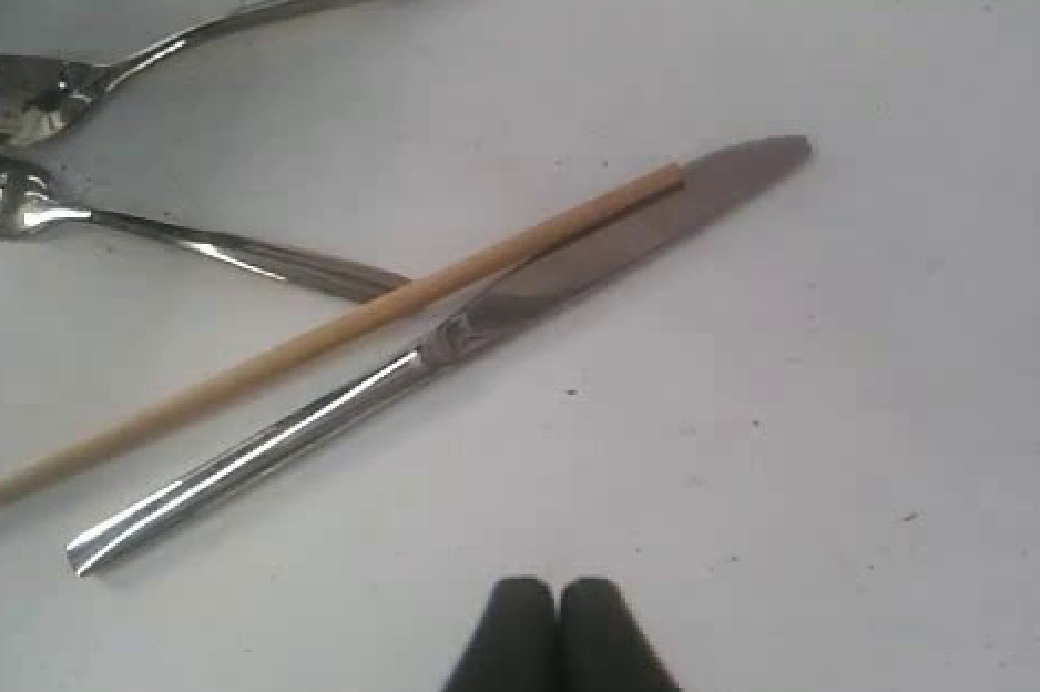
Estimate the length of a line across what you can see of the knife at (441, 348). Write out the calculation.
True size: about 21.3 cm
Opposite edges: (73, 569), (796, 136)
Size in pixels = sqrt((796 - 73)^2 + (569 - 136)^2) = 843 px
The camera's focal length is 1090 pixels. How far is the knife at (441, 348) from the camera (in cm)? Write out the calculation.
Depth = focal length * true size / size in pixels = 1090 * 21.3 / 843 = 27.5 cm
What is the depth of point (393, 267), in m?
0.28
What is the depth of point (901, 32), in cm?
26.8
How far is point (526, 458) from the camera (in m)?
0.27
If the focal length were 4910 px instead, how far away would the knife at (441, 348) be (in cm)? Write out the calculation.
Depth = focal length * true size / size in pixels = 4910 * 21.3 / 843 = 124.1 cm
